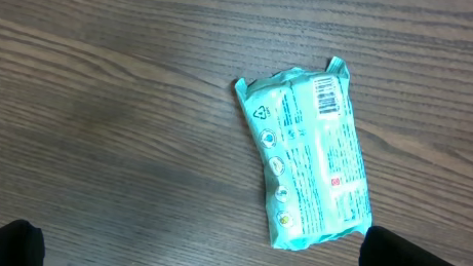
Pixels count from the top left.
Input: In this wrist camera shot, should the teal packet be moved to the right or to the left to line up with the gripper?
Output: left
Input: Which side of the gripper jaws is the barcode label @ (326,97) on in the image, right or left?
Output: right
